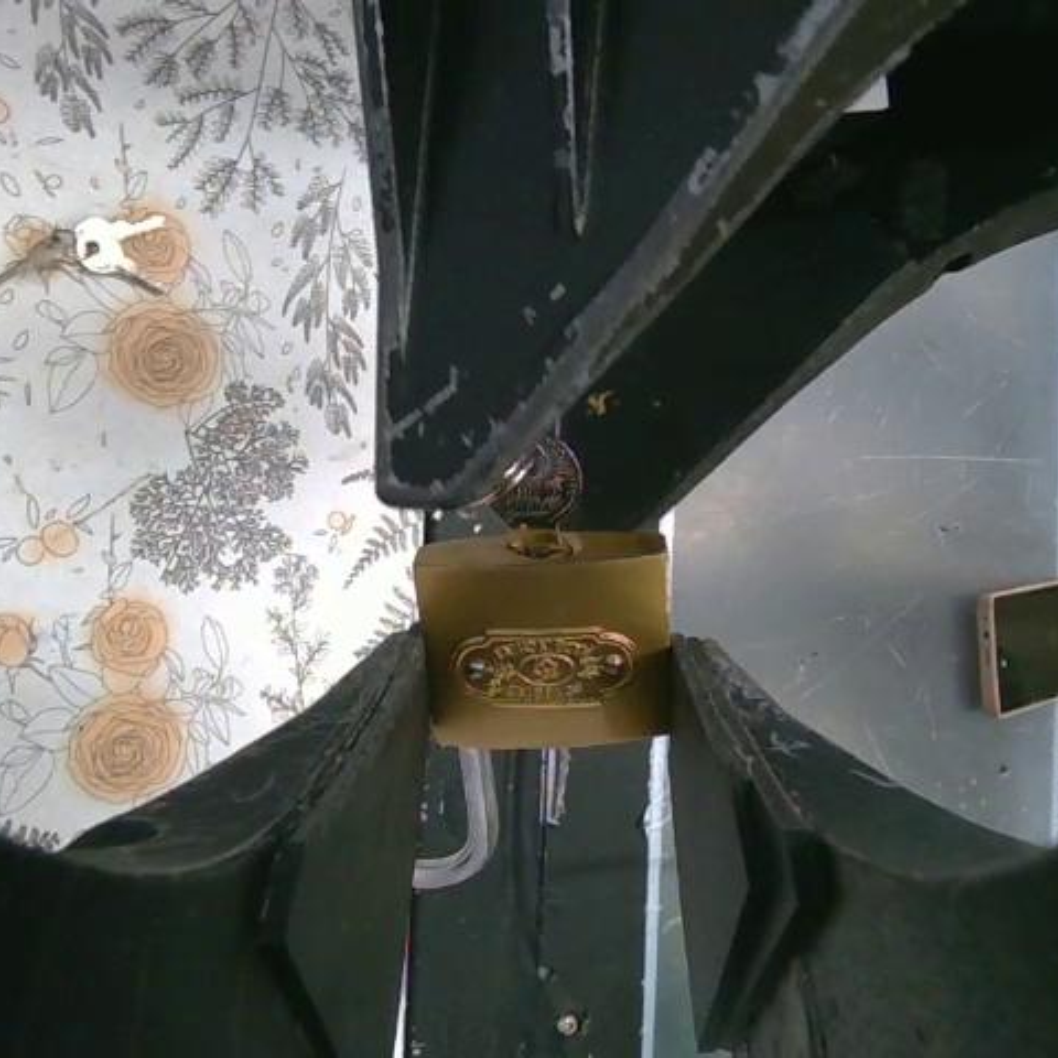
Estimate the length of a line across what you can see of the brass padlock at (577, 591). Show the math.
True size ≈ 3.6 cm
Edges: (418, 598), (669, 588)
Size in the image = sqrt((669 - 418)^2 + (598 - 588)^2) = 251 px
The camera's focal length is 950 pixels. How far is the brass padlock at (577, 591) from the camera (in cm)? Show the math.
Depth = focal length * true size / size in the image = 950 * 3.6 / 251 = 13.6 cm
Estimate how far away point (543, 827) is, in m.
0.436
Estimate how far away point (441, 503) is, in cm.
10.9
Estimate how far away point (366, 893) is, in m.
0.086
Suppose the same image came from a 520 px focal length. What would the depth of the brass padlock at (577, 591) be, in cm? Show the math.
Depth = focal length * true size / size in the image = 520 * 3.6 / 251 = 7.5 cm
